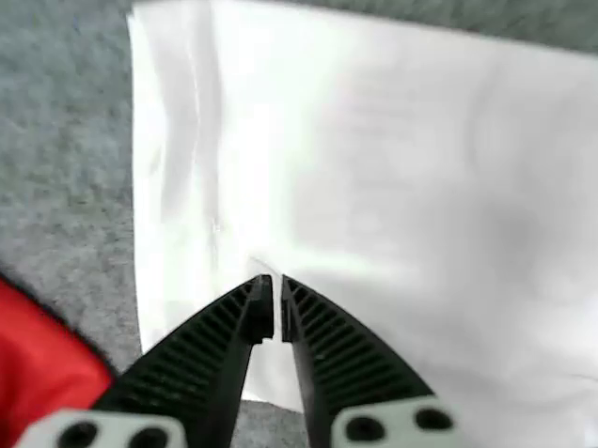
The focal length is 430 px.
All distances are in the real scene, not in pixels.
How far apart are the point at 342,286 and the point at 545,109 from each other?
0.274 ft

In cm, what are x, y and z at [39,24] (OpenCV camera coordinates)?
(-7.0, -5.4, 11.3)

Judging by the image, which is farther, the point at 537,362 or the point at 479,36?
the point at 537,362

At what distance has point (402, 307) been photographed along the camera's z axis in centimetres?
15.3

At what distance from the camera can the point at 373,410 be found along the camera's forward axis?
0.250 feet

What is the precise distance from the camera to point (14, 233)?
13.6cm

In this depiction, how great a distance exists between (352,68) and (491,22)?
0.040m

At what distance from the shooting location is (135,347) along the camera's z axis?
0.512 feet

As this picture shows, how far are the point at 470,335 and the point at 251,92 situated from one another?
0.378ft

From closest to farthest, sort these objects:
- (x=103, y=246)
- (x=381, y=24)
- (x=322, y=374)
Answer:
(x=322, y=374) → (x=381, y=24) → (x=103, y=246)

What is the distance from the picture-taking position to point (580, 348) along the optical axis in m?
0.162

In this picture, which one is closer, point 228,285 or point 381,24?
point 381,24

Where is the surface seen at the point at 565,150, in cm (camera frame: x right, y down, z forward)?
(8.2, -2.3, 13.4)

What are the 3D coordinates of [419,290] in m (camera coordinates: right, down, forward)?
(0.042, 0.023, 0.151)

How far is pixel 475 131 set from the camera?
131 mm

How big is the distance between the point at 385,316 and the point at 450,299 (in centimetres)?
2.4

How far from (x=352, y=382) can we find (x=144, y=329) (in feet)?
0.316

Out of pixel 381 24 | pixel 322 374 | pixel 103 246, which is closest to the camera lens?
pixel 322 374

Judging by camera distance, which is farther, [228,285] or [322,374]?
[228,285]

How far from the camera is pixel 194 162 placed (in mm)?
132

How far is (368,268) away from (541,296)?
6.3 cm

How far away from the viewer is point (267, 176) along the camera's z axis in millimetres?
135

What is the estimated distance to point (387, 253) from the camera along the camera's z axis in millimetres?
146
